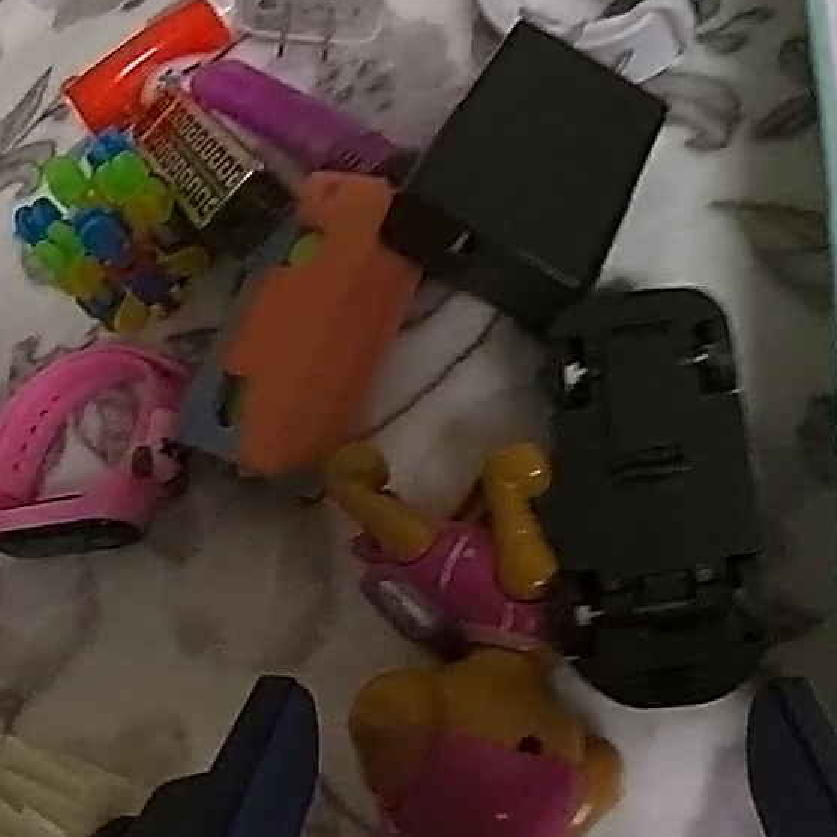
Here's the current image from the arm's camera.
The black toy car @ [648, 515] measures 37 mm across.
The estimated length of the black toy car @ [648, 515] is 73 mm.
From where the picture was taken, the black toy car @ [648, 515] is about 151 mm away.
